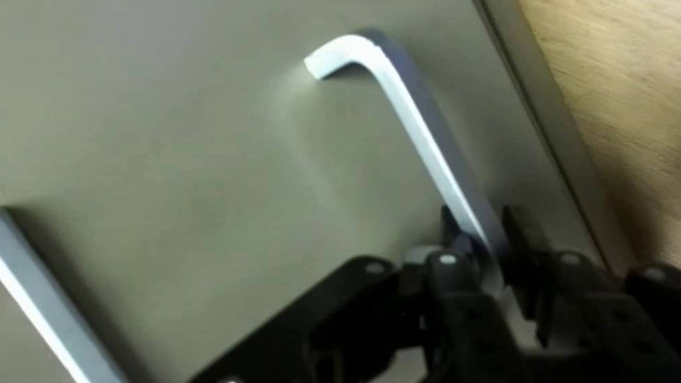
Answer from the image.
Measured from the camera, the spot at (553, 141) is 31 centimetres away.
The distance separating the spot at (608, 193) and the spot at (513, 221) is roughly 22 centimetres.
Seen from the camera, the spot at (545, 174) lies at a depth of 25 centimetres.
Along the camera's viewing axis, the spot at (665, 131) is 29 centimetres out.
The estimated distance from the spot at (665, 131) to the spot at (553, 141) is 7 centimetres.
Looking through the camera, the spot at (617, 111) is about 31 centimetres away.
